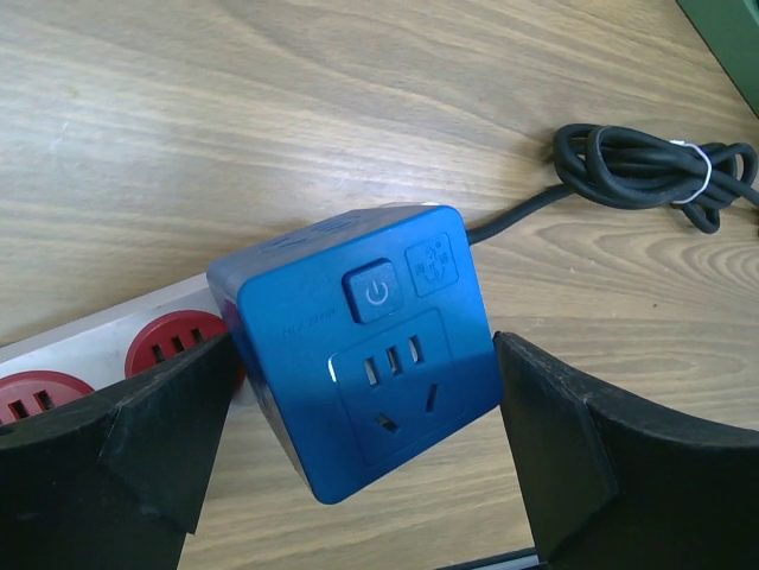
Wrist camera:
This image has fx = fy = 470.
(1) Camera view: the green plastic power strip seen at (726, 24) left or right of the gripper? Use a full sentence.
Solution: In this image, the green plastic power strip seen at (726, 24) sits on the gripper's right.
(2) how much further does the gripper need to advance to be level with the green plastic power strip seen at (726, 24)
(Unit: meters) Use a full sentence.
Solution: Along the gripper's pointing direction, the green plastic power strip seen at (726, 24) lies ahead of the fingertips by 0.203 m.
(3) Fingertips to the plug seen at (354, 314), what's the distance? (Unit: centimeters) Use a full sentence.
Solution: The straight-line distance between the gripper tips and the plug seen at (354, 314) is 4.4 cm.
